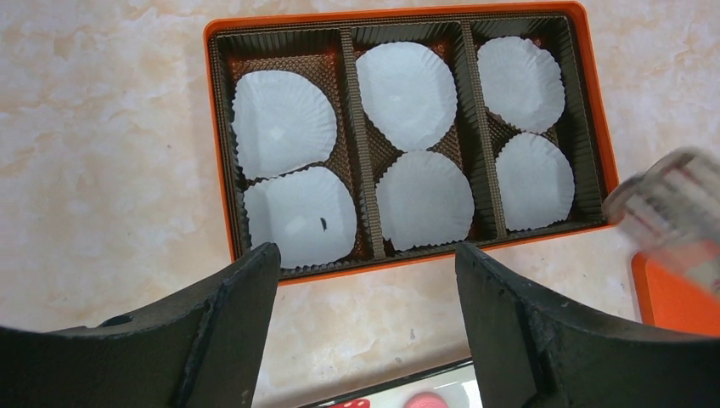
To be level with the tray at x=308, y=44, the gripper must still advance 22.3 cm.
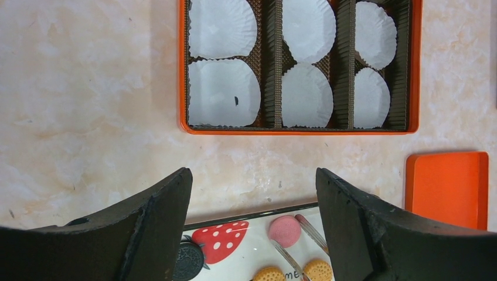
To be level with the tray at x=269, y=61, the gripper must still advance 18.5 cm.
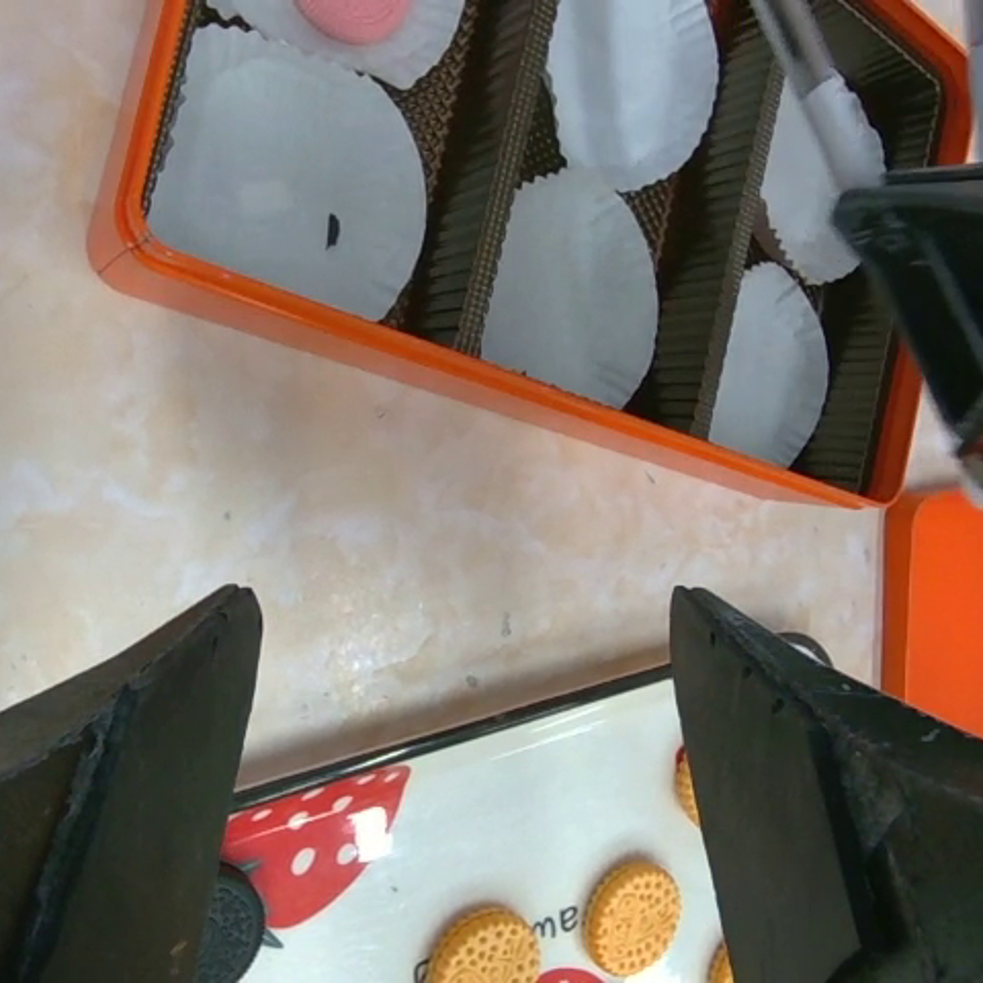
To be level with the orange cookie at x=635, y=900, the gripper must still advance 2.8 cm.
